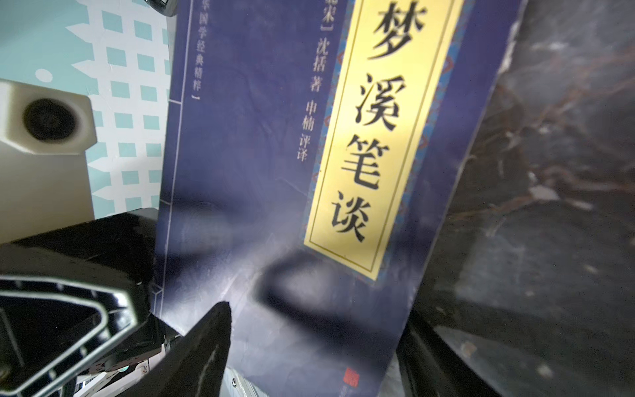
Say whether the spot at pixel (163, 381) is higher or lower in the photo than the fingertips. In the photo, the spot at pixel (163, 381) appears lower than the fingertips.
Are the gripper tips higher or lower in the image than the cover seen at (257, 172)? In the image, the gripper tips appear lower than the cover seen at (257, 172).
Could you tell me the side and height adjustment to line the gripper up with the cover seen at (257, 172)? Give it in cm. Shift 2.3 cm left and 5.4 cm up.
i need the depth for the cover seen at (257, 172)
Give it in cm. It's about 9.1 cm away.
